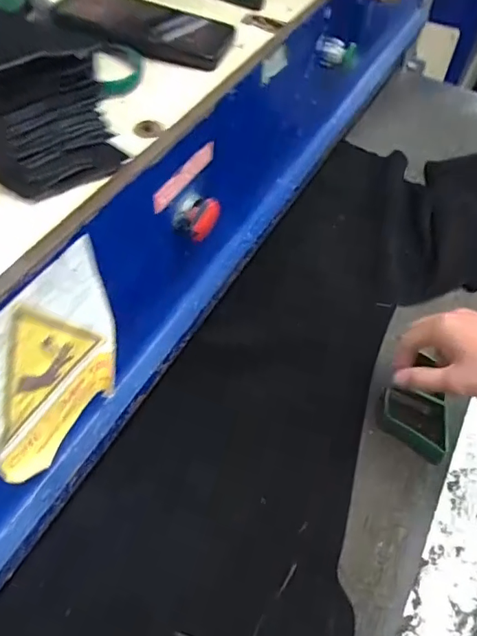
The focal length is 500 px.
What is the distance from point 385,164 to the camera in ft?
2.560

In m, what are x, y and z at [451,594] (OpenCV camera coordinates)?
(0.209, 0.271, 0.495)

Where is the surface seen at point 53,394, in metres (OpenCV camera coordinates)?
(-0.137, 0.056, 0.370)

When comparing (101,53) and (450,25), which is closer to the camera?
(101,53)

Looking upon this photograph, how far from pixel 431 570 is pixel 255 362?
0.296 m

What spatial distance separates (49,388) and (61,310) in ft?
0.219

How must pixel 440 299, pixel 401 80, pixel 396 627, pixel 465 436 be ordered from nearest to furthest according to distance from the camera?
1. pixel 396 627
2. pixel 465 436
3. pixel 440 299
4. pixel 401 80

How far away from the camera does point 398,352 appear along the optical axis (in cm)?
49.3

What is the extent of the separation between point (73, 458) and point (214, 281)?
22.4 cm

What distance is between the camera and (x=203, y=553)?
520 mm

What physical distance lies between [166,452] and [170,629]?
16.5 centimetres

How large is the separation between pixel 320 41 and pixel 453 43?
4.488 ft

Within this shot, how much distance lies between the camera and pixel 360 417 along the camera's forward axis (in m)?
0.617

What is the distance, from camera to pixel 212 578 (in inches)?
20.09

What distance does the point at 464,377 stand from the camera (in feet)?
1.363

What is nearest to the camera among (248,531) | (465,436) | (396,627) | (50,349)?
(50,349)

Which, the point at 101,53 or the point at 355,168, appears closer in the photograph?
the point at 101,53

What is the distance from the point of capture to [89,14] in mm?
427

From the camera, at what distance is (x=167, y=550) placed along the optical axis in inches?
20.40

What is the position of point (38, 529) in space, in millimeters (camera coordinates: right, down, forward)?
(-160, 169, 403)

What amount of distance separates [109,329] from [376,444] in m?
0.328

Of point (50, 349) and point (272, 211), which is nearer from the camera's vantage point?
point (50, 349)

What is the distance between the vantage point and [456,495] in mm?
551
